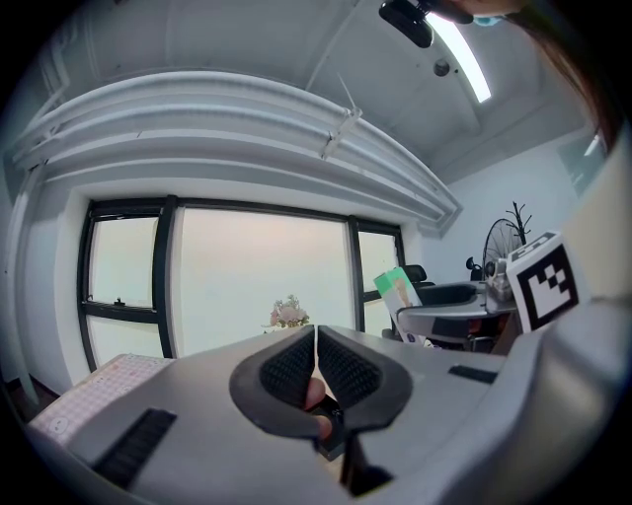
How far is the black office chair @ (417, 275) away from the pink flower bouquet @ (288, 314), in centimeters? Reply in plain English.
In the real scene, the black office chair @ (417, 275) and the pink flower bouquet @ (288, 314) are separated by 129.3 centimeters, point to point.
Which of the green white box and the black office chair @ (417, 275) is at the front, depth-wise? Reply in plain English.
Of the green white box and the black office chair @ (417, 275), the shallower in depth is the green white box.
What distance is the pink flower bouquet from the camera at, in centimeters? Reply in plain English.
From the viewpoint of this photo, the pink flower bouquet is 60.5 centimeters away.
